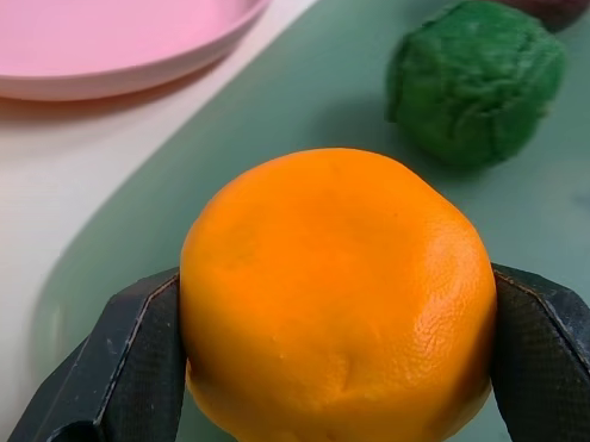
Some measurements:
Pick the farther one: pixel (324, 64) or pixel (533, 105).
1) pixel (324, 64)
2) pixel (533, 105)

1)

Give me the direct distance from pixel (533, 105) to pixel (387, 261).
1) 41.6 cm
2) 82.2 cm
3) 10.6 cm
4) 21.0 cm

3)

the camera and pixel (325, 223) more than 5.2 cm apart?
1) No
2) Yes

2)

